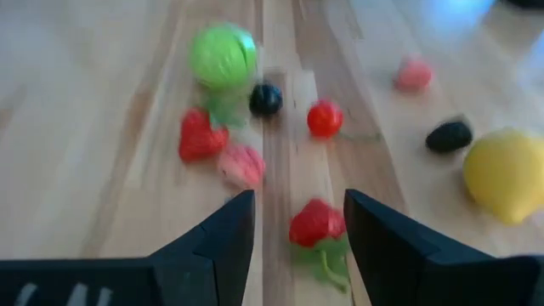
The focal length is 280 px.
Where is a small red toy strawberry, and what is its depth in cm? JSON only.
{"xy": [318, 238], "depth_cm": 12.9}
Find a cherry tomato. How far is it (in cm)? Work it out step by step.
Location: (325, 116)
Opposite edges: (325, 100), (325, 137)
Size in the image = 137 - 100 = 37 px
Physical size ~ 2.5 cm
Distance = focal length * physical size / size in the image = 280 * 2.5 / 37 = 18.9 cm
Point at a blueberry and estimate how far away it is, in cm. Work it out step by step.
Location: (450, 137)
Opposite edges: (443, 123), (453, 150)
Size in the image = sqrt((453 - 443)**2 + (150 - 123)**2) = 29 px
Physical size ~ 1.9 cm
Distance = focal length * physical size / size in the image = 280 * 1.9 / 29 = 18.3 cm
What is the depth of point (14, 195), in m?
0.165
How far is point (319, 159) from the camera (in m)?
0.186
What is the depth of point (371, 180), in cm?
17.7
